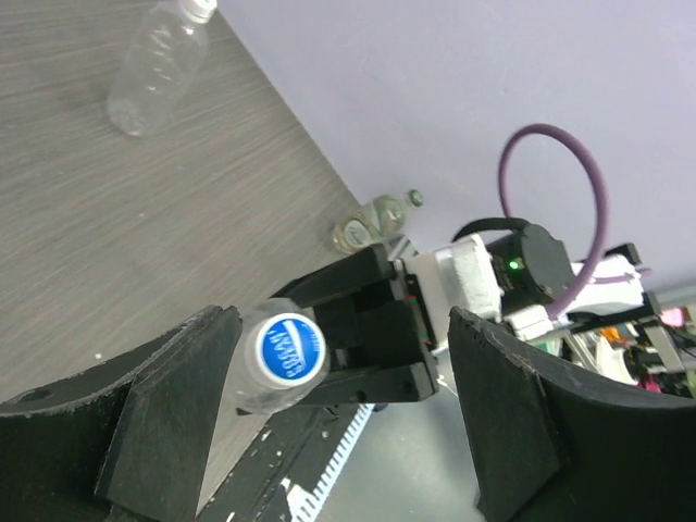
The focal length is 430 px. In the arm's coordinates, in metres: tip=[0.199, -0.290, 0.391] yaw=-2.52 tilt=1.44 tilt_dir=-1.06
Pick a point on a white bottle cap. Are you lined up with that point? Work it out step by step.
White bottle cap: at (286, 353)
Where the gripper would land if it went straight down: (287, 339)
Gap right in the image ≈ 0.001 m
Gap up in the image ≈ -0.006 m
Image right, in the arm's axes = (cos(yaw), sin(yaw)) = (cos(-2.52), sin(-2.52)) = (-0.813, -0.582)
Image up, in the arm's axes = (-sin(yaw), cos(yaw)) = (0.582, -0.813)
Move = gap right · image right + gap up · image up = 0.001 · (-0.813, -0.582) + (-0.006) · (0.582, -0.813) = (-0.004, 0.004) m
Target = tip + move = (0.199, -0.290) + (-0.004, 0.004) = (0.195, -0.286) m
Length of the move = √((-0.004)² + 0.004²) = 0.006 m
Lined up (within 0.02 m)? 0.006 < 0.02, so yes
